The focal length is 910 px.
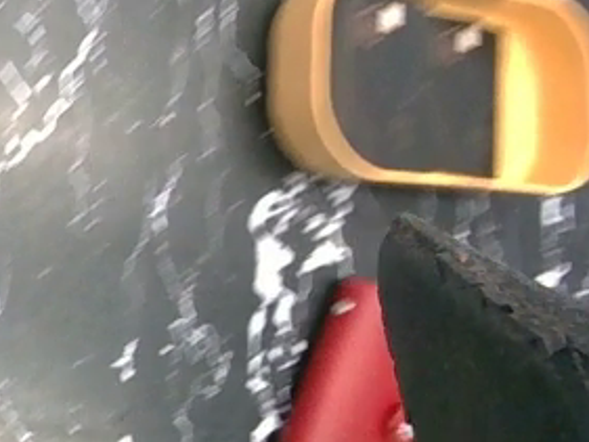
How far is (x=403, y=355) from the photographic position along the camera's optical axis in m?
0.14

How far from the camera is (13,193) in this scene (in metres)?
0.36

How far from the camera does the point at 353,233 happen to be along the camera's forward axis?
1.530 feet

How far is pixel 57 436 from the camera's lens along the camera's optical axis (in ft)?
1.22

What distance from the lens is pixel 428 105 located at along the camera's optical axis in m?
0.48

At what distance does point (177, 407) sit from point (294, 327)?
0.07m

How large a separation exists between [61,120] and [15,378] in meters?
0.11

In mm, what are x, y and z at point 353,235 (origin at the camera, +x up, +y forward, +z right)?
(-7, 466, 27)

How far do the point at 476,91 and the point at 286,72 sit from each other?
5.44 inches

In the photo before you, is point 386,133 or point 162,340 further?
point 386,133

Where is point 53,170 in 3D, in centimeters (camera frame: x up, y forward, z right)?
(2.0, 36.8, -10.0)

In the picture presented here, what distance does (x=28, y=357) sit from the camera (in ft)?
1.19

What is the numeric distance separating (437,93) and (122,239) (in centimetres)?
19.4

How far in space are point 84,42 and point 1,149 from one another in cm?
6.0

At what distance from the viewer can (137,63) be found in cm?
39.1

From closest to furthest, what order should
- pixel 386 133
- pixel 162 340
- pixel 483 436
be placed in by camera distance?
pixel 483 436 → pixel 162 340 → pixel 386 133

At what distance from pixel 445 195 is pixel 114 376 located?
0.694ft

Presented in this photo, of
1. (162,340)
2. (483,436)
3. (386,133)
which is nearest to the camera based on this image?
(483,436)

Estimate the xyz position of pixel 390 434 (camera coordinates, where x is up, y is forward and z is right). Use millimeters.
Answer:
(-98, 449, 42)

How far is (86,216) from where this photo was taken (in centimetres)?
37.8

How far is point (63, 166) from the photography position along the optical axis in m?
0.37

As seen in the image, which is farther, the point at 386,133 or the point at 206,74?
the point at 386,133
